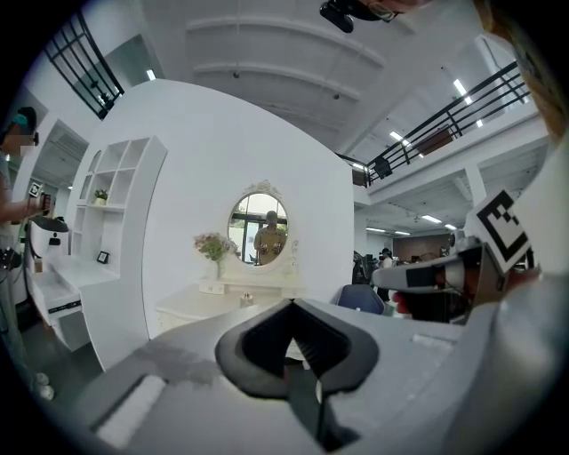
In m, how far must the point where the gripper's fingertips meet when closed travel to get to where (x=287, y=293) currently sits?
0.821

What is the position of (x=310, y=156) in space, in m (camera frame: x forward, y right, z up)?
(1.170, 0.231, 0.689)

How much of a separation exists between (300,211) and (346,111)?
375.9 cm

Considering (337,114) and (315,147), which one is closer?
(315,147)

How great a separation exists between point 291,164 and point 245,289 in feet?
3.466

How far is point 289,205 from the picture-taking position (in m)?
1.045

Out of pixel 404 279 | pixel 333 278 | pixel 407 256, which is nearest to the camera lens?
pixel 404 279

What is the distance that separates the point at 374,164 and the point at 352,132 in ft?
3.783

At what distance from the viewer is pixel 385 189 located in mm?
2469

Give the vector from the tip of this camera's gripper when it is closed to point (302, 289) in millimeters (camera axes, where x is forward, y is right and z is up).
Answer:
(741, 102, -347)

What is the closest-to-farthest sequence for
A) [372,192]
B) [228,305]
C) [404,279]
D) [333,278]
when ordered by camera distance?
[404,279]
[228,305]
[333,278]
[372,192]

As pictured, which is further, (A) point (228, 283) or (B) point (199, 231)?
(B) point (199, 231)

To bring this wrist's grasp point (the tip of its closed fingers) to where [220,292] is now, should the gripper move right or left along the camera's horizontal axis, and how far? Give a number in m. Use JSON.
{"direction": "left", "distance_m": 0.432}

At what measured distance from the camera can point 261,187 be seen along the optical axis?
986 mm

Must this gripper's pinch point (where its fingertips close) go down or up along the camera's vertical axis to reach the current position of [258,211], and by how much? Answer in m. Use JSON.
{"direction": "up", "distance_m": 0.196}

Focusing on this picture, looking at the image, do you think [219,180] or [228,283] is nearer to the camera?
[228,283]

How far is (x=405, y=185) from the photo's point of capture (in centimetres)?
201.1

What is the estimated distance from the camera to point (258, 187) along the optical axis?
981 millimetres

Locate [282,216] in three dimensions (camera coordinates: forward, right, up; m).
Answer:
(1.040, -0.031, 0.103)

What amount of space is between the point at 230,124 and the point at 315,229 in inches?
50.50

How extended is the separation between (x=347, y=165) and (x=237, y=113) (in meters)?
1.286

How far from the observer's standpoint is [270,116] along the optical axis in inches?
45.86

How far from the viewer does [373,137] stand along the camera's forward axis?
355.5 centimetres

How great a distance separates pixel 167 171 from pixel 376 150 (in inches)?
212.20

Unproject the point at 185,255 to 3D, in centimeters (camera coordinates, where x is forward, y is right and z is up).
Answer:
(85.9, -75.4, -19.5)

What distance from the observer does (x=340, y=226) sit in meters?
1.165

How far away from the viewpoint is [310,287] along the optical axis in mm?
1019
